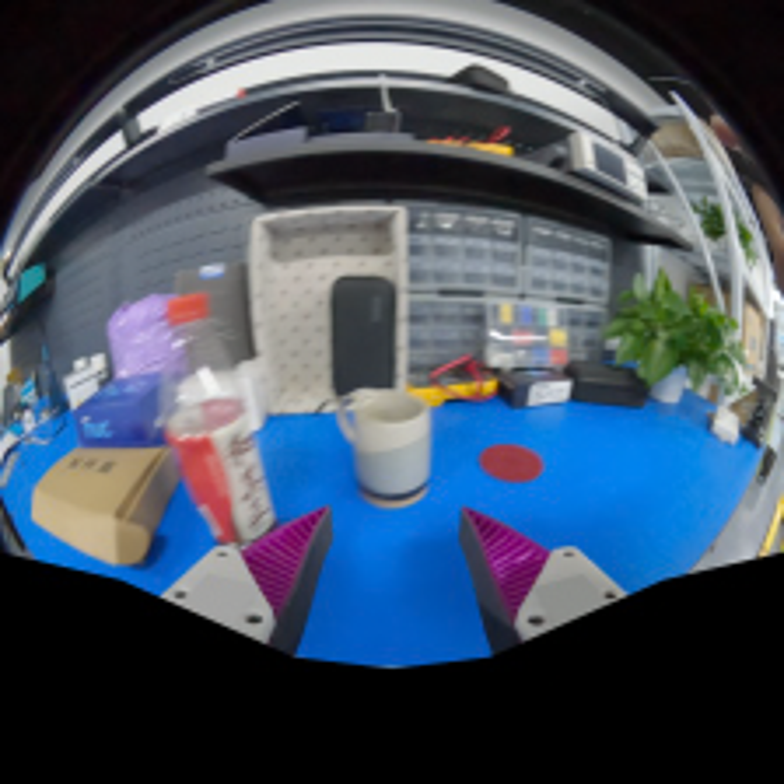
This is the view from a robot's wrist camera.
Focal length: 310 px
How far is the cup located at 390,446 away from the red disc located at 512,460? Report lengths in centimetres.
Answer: Close to 20.0 centimetres.
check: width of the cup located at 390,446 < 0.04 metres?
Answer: no
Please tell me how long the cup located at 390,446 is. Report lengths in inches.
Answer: close to 4.6 inches
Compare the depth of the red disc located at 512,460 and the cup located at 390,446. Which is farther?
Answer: The red disc is the farther one.
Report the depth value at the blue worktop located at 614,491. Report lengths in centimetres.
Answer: The depth is 29.7 centimetres.
